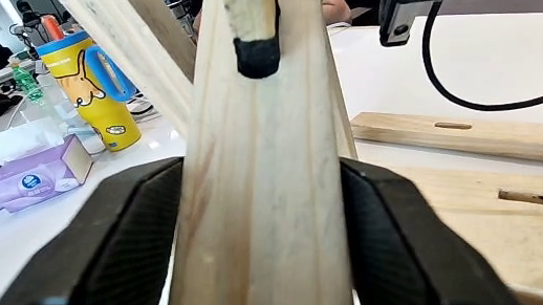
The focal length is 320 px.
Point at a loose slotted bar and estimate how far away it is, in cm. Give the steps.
Location: (468, 137)
Opposite edges: (466, 152), (468, 120)
Span in the image = sqrt((468 - 466)^2 + (152 - 120)^2) = 32 px
Actual span: about 3.3 cm
Distance = focal length * actual span / span in the image = 320 * 3.3 / 32 = 33.0 cm
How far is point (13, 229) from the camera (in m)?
0.463
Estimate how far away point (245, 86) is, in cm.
9.1
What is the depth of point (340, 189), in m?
0.076
